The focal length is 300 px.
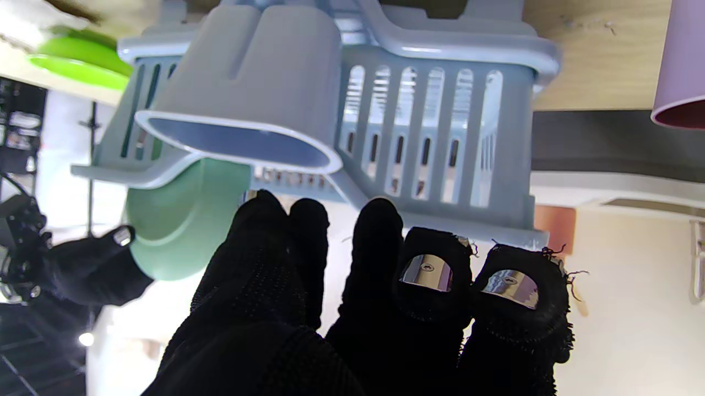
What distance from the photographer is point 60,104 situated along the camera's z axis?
216.9 cm

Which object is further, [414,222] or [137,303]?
[137,303]

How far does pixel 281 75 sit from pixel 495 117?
0.501 feet

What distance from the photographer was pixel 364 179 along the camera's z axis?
0.23 meters

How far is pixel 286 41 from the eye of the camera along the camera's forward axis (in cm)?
19.6

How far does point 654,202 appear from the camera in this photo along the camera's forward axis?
41.1 centimetres

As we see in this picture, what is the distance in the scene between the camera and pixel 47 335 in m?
3.40

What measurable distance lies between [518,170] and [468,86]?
2.80 inches

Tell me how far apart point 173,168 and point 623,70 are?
0.47 meters

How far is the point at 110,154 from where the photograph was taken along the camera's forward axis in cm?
29.5

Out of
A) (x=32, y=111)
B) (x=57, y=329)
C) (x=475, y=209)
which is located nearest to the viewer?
(x=475, y=209)

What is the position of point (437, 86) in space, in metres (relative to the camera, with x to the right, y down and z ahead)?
(0.072, -0.090, 0.229)

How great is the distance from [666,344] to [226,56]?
0.61 meters

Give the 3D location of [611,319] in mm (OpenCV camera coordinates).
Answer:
(384, 165, 426)

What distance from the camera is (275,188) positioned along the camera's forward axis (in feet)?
1.72

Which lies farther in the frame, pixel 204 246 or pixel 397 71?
pixel 204 246

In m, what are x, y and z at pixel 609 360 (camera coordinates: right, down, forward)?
(0.380, 0.223, 0.423)

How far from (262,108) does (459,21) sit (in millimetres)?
164

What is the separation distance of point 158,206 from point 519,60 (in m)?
0.33

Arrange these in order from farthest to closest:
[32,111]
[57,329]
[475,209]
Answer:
[57,329]
[32,111]
[475,209]

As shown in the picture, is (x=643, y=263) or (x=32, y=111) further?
(x=32, y=111)

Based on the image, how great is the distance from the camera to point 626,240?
1.388 feet

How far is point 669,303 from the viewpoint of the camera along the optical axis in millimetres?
389
